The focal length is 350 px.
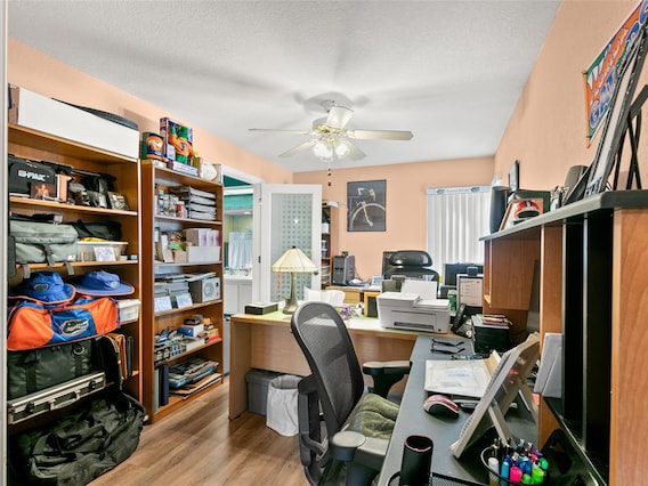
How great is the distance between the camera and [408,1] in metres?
1.69

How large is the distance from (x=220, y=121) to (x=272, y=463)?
2.79 metres

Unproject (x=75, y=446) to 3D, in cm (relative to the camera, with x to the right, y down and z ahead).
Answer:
(-139, 114, 200)

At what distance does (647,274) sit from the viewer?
452 millimetres

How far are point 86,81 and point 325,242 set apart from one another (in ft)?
11.0

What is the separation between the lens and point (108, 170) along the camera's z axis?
253 cm

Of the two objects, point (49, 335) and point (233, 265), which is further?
point (233, 265)

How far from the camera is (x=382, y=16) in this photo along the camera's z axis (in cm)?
181

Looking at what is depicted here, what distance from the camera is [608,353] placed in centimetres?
55

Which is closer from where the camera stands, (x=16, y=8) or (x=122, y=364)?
(x=16, y=8)

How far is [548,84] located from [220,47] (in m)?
1.87

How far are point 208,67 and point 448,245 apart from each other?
3.53m

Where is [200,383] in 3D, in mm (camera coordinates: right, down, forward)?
(-1058, 1207, 3040)

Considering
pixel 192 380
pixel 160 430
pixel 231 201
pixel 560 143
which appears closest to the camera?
pixel 560 143

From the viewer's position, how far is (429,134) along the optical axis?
3.63m

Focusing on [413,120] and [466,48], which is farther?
[413,120]

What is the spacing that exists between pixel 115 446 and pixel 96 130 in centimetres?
188

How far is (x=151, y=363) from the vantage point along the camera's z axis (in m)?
2.55

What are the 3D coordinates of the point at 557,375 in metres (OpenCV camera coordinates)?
(0.47, 0.27, 0.71)

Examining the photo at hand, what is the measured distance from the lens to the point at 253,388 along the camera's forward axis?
271 centimetres

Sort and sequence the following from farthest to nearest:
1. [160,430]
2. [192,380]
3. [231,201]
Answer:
1. [231,201]
2. [192,380]
3. [160,430]

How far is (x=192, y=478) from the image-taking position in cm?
195

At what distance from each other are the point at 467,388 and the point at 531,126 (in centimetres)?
190
